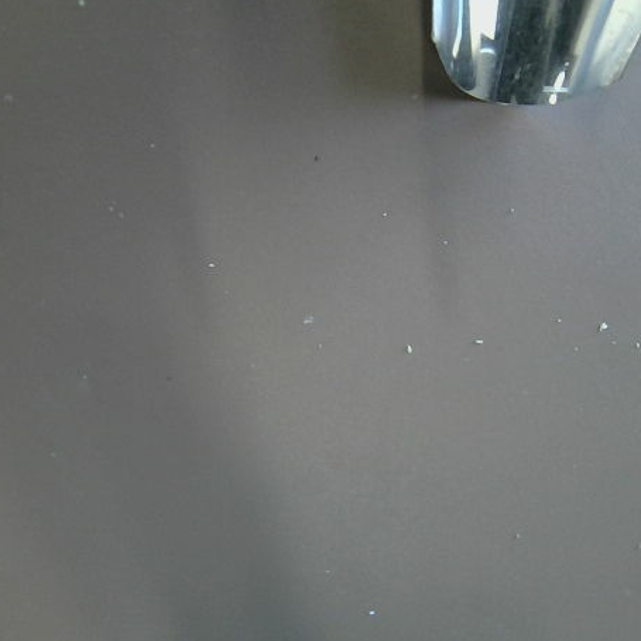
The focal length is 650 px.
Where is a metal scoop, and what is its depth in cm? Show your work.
Pixel: (521, 36)
Opposite edges: (432, 38), (638, 38)
Size in the image = 638 - 432 = 206 px
Physical size ~ 7.2 cm
Depth = focal length * physical size / size in the image = 650 * 7.2 / 206 = 22.7 cm
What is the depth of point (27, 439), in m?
0.26
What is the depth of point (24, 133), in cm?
23.7
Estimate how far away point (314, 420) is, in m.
0.27
